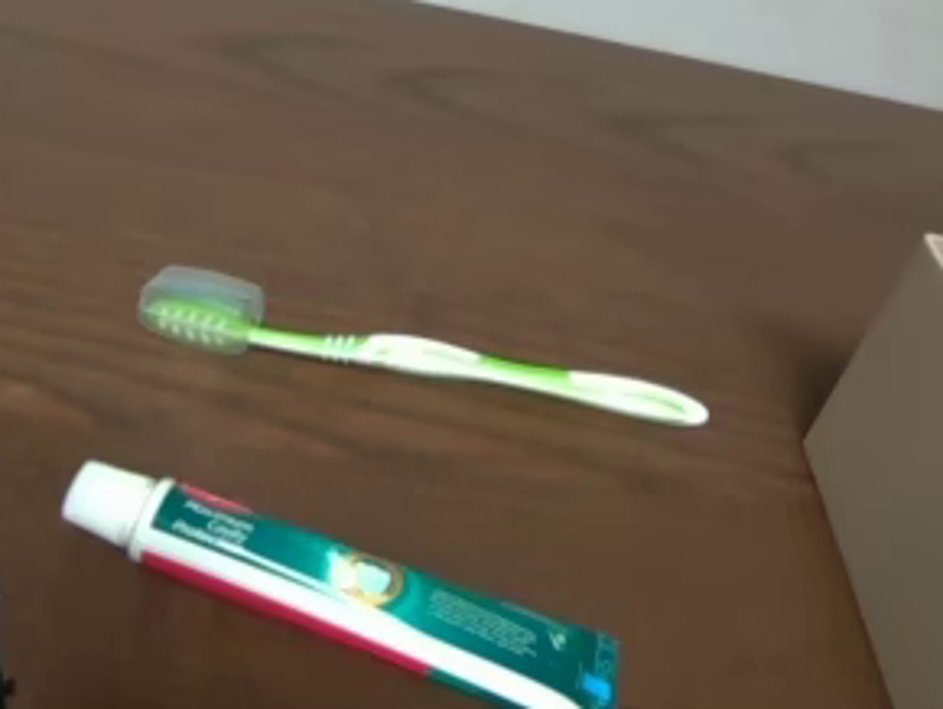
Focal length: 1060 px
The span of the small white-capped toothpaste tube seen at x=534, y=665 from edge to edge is 21 mm.
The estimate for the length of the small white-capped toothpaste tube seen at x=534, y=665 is 144 mm.
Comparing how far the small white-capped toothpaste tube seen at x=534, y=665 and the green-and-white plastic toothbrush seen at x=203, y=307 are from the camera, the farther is the green-and-white plastic toothbrush.
